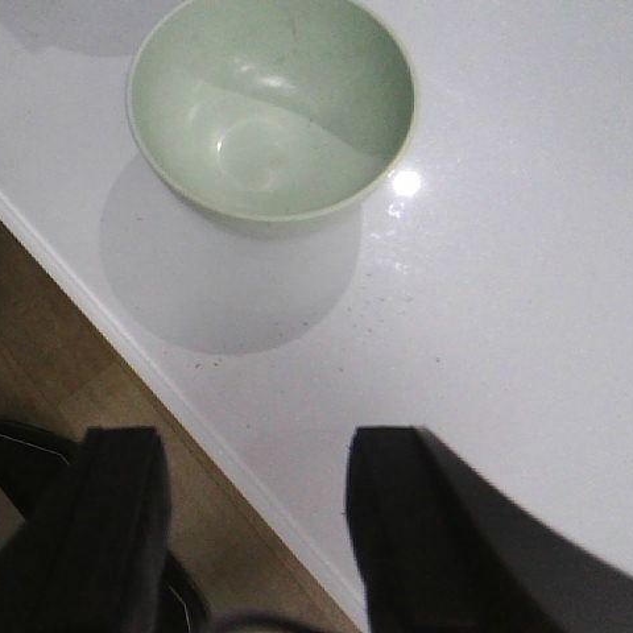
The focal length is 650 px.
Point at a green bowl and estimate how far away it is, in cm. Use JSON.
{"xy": [271, 106], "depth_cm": 36.0}
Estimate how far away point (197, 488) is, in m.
1.037
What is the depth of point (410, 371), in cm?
31.5
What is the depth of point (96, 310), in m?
0.326
